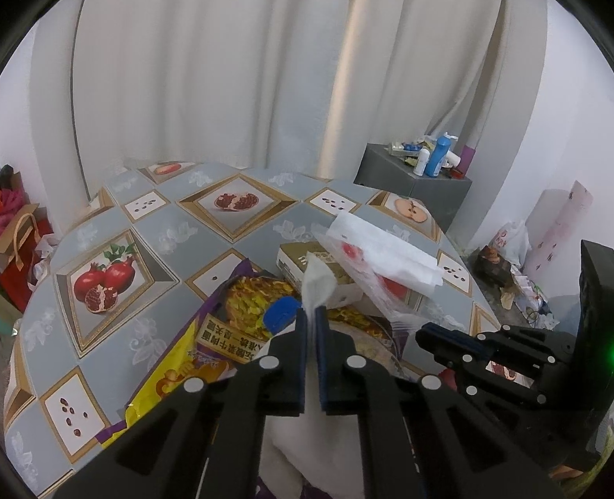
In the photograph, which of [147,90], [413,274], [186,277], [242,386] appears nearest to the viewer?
[242,386]

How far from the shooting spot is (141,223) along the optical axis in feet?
0.864

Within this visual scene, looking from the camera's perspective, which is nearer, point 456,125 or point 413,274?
point 413,274

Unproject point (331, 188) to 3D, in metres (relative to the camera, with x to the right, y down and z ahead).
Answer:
(0.041, -0.103, 0.394)

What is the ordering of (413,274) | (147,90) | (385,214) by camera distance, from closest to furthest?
(413,274) → (385,214) → (147,90)

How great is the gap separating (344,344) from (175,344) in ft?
0.399

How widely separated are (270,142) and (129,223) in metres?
0.773

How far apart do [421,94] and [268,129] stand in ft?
2.387

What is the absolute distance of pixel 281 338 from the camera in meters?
0.091

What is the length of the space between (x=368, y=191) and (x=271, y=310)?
0.322 m

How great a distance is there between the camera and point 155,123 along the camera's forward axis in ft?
2.361

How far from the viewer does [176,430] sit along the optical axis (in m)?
0.042

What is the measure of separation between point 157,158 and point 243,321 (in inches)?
38.08

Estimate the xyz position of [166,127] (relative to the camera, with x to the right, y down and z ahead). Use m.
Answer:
(-0.558, -0.494, 0.748)

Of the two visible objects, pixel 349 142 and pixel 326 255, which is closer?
pixel 326 255

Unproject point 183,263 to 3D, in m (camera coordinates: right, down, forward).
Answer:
(-0.130, 0.014, 0.229)

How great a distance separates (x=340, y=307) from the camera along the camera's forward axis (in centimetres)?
19.9

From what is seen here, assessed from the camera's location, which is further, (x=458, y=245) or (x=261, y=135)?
(x=458, y=245)

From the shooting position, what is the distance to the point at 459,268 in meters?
0.299

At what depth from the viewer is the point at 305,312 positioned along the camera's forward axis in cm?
10.9

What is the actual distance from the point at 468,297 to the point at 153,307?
14.20 inches

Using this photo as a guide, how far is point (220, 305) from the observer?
0.173 meters

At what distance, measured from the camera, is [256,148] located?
929mm
